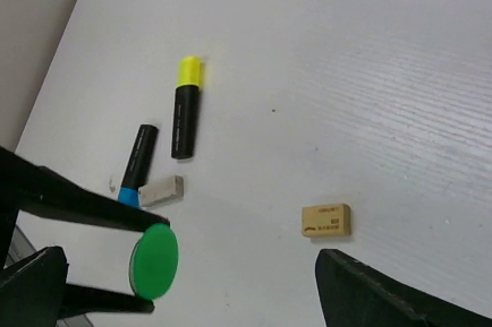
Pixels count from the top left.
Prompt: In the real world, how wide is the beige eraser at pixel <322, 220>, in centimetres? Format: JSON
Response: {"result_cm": 2.2}

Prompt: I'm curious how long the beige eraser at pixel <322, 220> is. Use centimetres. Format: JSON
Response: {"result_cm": 3.4}

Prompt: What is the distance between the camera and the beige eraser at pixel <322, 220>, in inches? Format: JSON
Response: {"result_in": 12.6}

